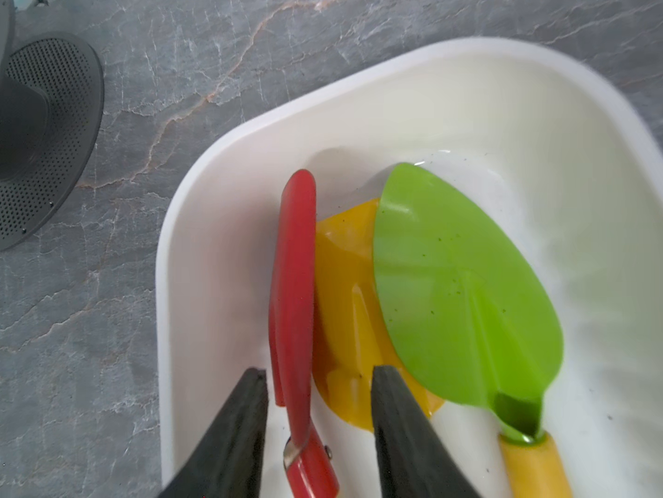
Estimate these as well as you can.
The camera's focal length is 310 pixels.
With the yellow shovel located at (346, 288) as the goal, is the required motion of the white storage box located at (164, 307) to the left or to the right in the image?
=> right
Which side of the image should the green shovel located at (456, 288) move toward to become horizontally centred?
=> left
Would a 6.1 centimeters forward shift leave the gripper's fingertips beyond the green shovel located at (456, 288)? True or false?
=> true
